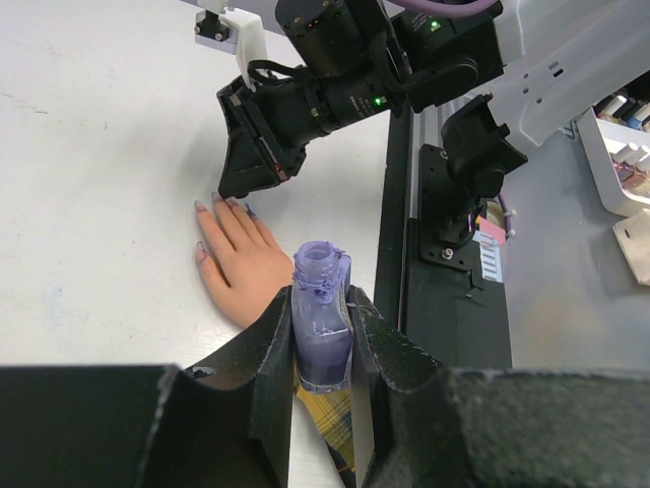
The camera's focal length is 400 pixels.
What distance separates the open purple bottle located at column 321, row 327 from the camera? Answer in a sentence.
The camera is 11.6 cm from the open purple bottle located at column 321, row 327.
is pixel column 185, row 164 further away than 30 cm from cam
Yes.
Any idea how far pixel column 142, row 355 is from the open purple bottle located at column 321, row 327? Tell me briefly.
Roughly 29.3 cm.
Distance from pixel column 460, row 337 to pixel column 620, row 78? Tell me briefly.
Close to 28.5 cm.
